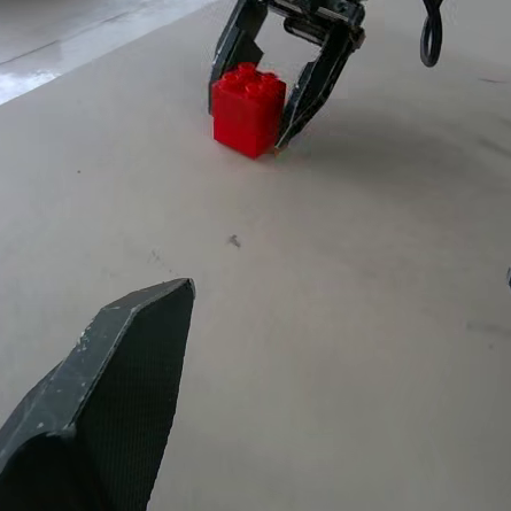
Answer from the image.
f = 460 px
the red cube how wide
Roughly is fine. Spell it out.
four centimetres
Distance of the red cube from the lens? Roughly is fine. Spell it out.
twenty-five centimetres
